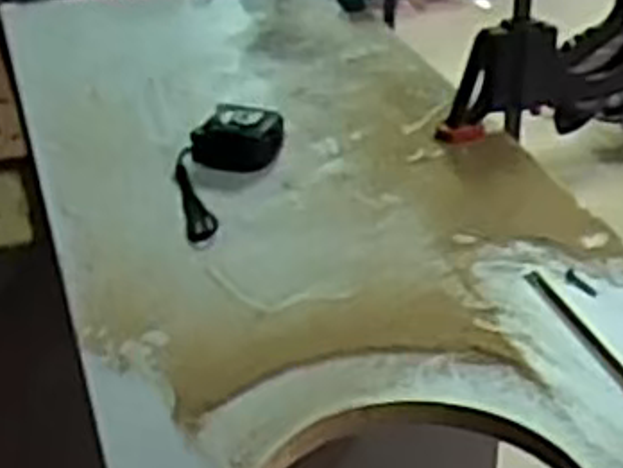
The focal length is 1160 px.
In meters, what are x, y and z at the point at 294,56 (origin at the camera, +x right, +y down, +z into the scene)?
(-0.016, -0.169, 1.105)

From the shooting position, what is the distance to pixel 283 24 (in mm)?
1134

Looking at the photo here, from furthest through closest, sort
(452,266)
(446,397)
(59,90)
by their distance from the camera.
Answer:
(59,90), (452,266), (446,397)

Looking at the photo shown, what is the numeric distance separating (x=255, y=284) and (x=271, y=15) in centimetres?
43.9

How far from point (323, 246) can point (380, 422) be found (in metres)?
0.17

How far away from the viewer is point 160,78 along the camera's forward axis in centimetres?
105.1

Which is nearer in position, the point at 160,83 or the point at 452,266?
the point at 452,266

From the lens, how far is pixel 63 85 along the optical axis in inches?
40.46

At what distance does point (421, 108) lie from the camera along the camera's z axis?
39.71 inches

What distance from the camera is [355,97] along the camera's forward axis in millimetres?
1009

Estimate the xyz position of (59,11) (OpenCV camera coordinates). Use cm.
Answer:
(-26.1, -23.0, 119.8)

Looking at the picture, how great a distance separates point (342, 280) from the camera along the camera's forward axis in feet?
2.55

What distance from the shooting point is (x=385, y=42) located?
1132 mm

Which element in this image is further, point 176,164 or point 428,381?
point 176,164

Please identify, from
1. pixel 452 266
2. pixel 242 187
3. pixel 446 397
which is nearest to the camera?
pixel 446 397

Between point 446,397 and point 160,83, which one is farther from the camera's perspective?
point 160,83

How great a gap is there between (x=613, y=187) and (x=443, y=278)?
1638 millimetres

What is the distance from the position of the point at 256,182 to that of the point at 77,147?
0.494ft

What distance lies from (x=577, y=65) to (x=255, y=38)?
1.069 feet

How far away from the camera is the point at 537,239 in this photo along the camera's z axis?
0.81 metres

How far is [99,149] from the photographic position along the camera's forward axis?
91.7 cm

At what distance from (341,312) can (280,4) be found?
476mm

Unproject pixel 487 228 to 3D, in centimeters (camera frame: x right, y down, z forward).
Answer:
(12.9, -0.4, 84.8)
